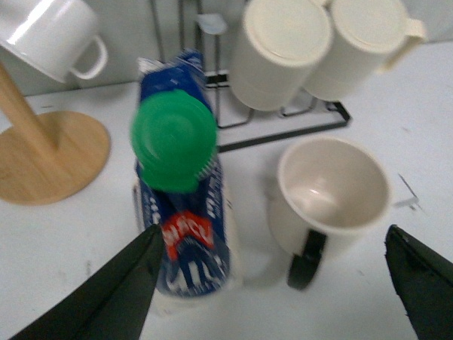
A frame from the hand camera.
[request] Report the horizontal and vertical correction that brings the gripper in line with the green cap at (x=172, y=140).
[reply] 1.3 inches to the left, 1.0 inches up
[request] Report the horizontal and vertical correction that brings the gripper in line with the small white mug at (x=49, y=23).
[reply] 6.1 inches to the left, 1.9 inches up
[request] does the tool need to go right to center on the wooden mug tree at (x=44, y=154)
[reply] no
[request] How far ahead, along the approach direction, is the small white mug at (x=49, y=23) from the gripper fingers?
[reply] approx. 6.9 inches
